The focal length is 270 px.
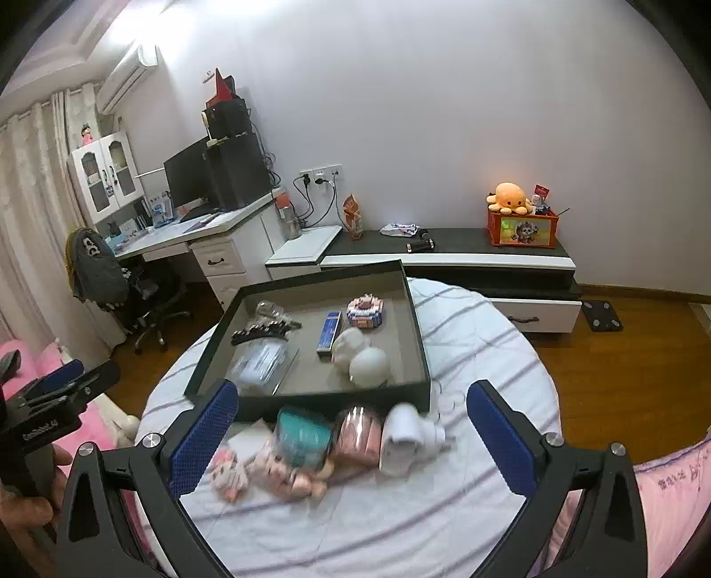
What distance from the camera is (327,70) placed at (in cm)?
95.0

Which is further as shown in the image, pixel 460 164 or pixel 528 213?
pixel 460 164

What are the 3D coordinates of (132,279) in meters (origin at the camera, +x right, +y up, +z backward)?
(-1.415, 0.161, -1.355)

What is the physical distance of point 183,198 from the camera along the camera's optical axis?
1.456 m

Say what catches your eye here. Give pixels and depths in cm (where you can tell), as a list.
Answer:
- teal pouch (305, 438): 21.0 cm
- blue rectangular box (330, 334)
- round striped table (467, 338): 31.9 cm
- shallow black tray (307, 403): 24.6 cm

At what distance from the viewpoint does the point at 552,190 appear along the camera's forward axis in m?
0.988

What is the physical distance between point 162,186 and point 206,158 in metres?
1.039

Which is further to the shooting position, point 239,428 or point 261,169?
point 261,169

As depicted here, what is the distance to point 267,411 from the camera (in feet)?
0.858

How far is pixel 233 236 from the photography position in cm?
109.8

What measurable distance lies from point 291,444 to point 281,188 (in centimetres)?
145.2

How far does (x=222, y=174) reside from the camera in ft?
3.620

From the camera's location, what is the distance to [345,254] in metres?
1.261

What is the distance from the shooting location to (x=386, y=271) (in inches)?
16.29

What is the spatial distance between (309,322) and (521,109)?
129.8 cm

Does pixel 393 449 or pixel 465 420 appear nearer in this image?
pixel 393 449

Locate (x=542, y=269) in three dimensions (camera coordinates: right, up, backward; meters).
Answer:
(0.780, 0.143, -0.908)

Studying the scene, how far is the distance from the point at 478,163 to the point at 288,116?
976 mm
